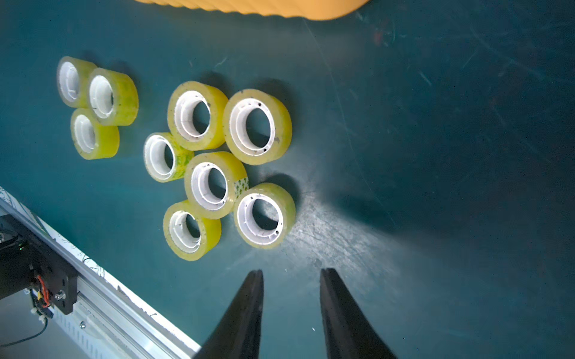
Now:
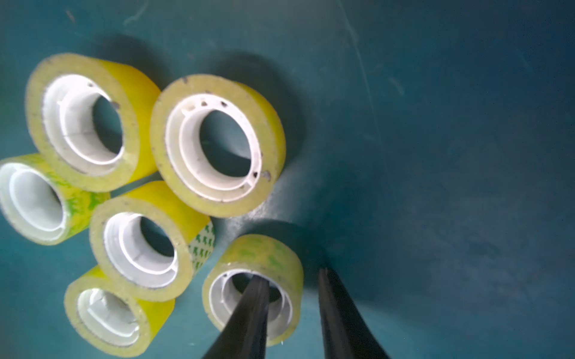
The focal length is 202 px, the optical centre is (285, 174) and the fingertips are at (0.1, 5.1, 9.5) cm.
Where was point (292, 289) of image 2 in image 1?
[285, 213]
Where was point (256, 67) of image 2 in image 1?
[277, 86]
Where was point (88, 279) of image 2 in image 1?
[179, 204]
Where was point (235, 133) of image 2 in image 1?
[264, 121]
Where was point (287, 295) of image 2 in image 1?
[282, 216]
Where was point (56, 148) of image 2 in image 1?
[177, 127]
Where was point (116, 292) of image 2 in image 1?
[192, 213]
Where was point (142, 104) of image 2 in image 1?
[220, 104]
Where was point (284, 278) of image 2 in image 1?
[282, 203]
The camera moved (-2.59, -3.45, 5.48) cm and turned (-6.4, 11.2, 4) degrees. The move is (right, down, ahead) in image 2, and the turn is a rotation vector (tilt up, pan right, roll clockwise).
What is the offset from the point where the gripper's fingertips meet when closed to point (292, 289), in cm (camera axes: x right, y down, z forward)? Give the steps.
Same point in image 1: (285, 213)
Lens distortion: small
With the camera's turn undone = (285, 213) rotated by (6.4, -11.2, -4) degrees = (247, 192)
Shift in y = 192 - 289 = -97 px
Pixels from centre = 192 - 174 = 18 px
Depth = (focal length * move down - pixels from centre * move ahead) / shift = (202 * (-3.45) - 18 * 5.48) / (-97) = (-696.9 - 98.64) / (-97) = -795.54 / (-97) = 8.2 cm
Right of the camera: about 0.3 cm
Down from the camera: about 4.4 cm
Offset = (right, down, depth) - fingertips = (0.3, 4.4, 8.2) - (0.1, 5.1, 9.5) = (0.2, -0.7, -1.3) cm
Between the fingers? maybe
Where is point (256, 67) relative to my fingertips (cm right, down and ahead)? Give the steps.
Same point in image 1: (277, 86)
Lens distortion: small
With the camera's turn undone = (277, 86) rotated by (6.4, -11.2, -4) degrees = (227, 57)
Shift in x = 227 - 256 = -29 px
Pixels from centre = 227 - 285 = -58 px
Depth = (focal length * move right - pixels from centre * move ahead) / shift = (202 * (-2.59) - (-58) * 5.48) / (-29) = (-523.18 - (-317.84)) / (-29) = -205.34 / (-29) = 7.1 cm
Right of the camera: about -1.0 cm
Down from the camera: about -3.5 cm
Offset = (right, down, depth) - fingertips = (-1.0, -3.5, 7.1) - (0.1, 5.1, 9.5) = (-1.1, -8.6, -2.4) cm
Between the fingers? no
